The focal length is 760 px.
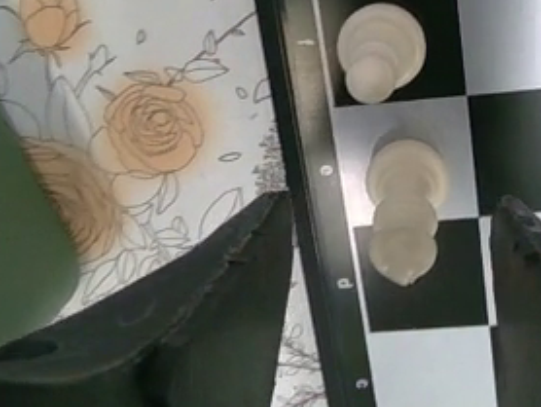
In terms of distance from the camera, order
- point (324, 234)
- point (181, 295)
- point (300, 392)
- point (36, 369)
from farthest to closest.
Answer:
point (300, 392)
point (324, 234)
point (181, 295)
point (36, 369)

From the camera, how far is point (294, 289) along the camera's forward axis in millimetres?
224

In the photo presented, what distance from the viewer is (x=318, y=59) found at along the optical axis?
177 mm

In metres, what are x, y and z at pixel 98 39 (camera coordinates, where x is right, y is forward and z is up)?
(-0.045, 0.206, 0.043)

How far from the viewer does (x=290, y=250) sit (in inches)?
6.01

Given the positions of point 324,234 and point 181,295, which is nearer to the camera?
point 181,295

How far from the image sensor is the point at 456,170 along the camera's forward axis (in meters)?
0.180

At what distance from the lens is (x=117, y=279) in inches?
9.34

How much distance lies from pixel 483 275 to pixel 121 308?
0.120 meters

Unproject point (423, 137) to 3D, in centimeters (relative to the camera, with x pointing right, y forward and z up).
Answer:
(3.6, 17.9, 1.6)

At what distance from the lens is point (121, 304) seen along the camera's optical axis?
9.6cm

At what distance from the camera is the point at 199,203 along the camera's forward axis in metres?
0.220

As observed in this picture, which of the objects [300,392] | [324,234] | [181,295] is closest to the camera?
[181,295]

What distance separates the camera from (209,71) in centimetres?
20.2

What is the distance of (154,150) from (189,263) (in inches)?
4.40

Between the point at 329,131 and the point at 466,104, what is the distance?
0.110 ft

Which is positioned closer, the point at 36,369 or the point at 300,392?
the point at 36,369

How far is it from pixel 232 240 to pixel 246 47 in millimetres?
90

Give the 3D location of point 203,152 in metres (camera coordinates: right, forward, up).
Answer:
(-0.018, 0.213, 0.014)

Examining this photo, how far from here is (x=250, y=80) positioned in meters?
0.201

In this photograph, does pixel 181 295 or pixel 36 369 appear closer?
pixel 36 369

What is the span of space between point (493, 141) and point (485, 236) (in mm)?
26
